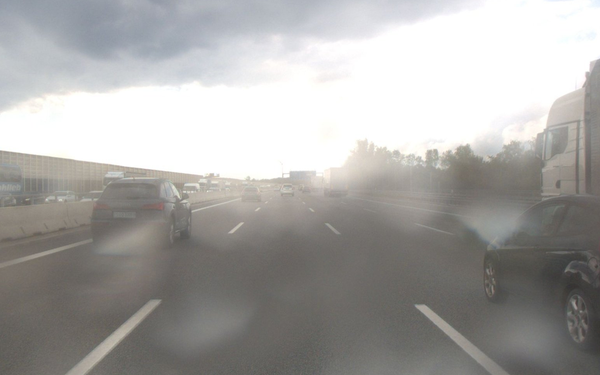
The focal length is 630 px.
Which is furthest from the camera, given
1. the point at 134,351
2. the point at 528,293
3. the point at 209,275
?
the point at 209,275

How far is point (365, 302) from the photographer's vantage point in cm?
823

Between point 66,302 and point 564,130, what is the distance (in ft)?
37.9

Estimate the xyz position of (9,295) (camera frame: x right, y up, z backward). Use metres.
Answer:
(-3.99, -1.41, -8.62)

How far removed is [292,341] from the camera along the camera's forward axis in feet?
20.7

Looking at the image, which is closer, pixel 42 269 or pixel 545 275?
pixel 545 275

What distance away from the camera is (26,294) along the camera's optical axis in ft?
28.6

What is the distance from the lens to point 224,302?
325 inches

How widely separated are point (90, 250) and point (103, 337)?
28.9ft

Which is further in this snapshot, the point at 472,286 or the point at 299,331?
the point at 472,286

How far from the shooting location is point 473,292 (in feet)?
29.9

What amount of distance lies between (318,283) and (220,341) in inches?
148

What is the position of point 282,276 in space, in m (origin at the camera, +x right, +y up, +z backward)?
(-0.28, -1.41, -10.46)

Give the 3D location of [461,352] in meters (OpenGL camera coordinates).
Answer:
(1.51, -1.47, -5.85)

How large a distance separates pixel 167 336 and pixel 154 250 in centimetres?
684

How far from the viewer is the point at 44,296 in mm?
8535

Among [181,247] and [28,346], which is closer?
[28,346]

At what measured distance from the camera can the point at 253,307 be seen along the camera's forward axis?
7878 mm

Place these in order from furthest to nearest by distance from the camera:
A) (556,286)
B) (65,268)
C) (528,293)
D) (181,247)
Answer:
1. (181,247)
2. (65,268)
3. (528,293)
4. (556,286)

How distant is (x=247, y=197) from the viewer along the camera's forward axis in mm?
57316

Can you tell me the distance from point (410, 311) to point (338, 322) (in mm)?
1122

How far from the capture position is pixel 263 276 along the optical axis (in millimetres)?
10383

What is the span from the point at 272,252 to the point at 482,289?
592 centimetres
